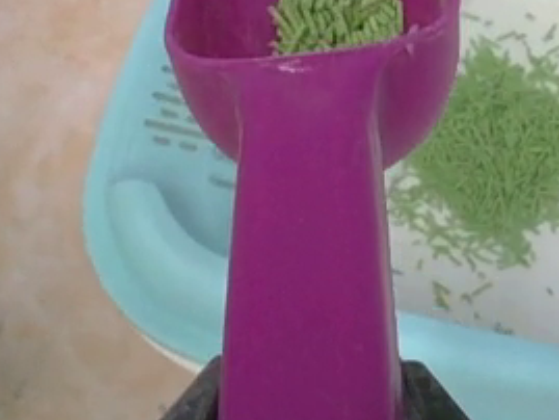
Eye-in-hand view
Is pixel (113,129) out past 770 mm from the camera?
Nope.
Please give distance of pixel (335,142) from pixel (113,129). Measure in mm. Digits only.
300
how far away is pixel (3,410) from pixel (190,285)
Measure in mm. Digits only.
174
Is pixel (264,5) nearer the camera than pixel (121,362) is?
Yep.
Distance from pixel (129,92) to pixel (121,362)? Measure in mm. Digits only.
153
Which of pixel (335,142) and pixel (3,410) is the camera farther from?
pixel (3,410)
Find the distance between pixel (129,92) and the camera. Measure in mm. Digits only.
430
